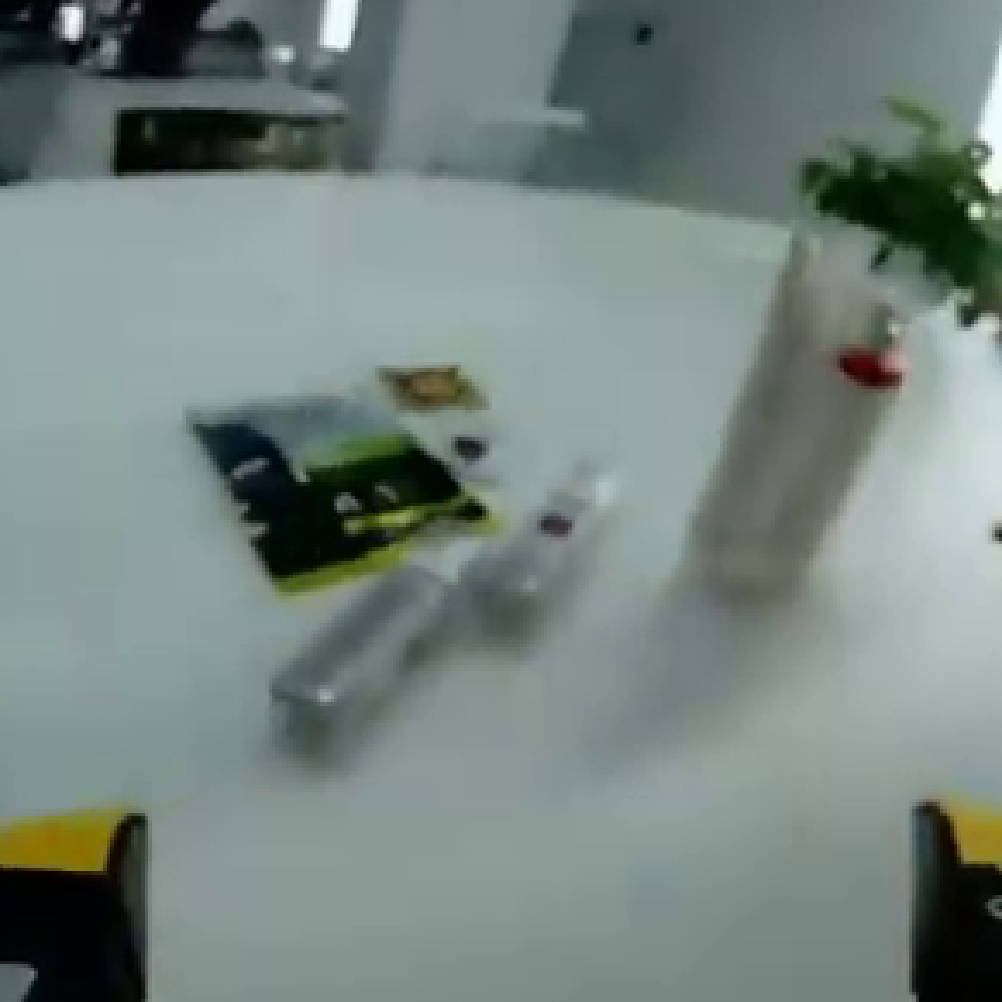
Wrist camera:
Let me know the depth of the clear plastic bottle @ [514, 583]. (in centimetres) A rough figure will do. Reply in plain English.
That's 30 centimeters.
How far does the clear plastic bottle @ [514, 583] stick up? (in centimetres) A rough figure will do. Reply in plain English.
Its top is 3 centimeters up.
